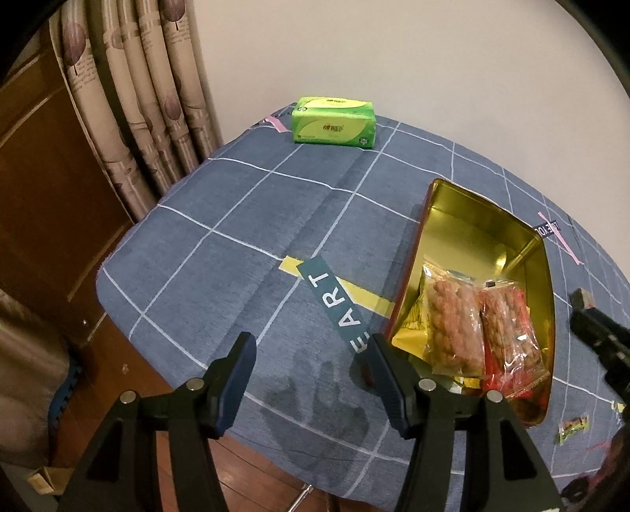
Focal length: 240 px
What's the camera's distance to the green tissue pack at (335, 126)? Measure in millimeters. I'd estimate 333 millimeters.
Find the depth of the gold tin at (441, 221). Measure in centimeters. It's about 27.0 centimeters away.
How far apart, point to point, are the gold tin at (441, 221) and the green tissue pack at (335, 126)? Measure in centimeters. I'd say 21.7 centimeters.
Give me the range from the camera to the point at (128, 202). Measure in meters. Somewhere near 0.559 meters.
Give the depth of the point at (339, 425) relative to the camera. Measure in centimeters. Roughly 16.0 centimeters.
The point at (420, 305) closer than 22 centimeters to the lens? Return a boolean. True
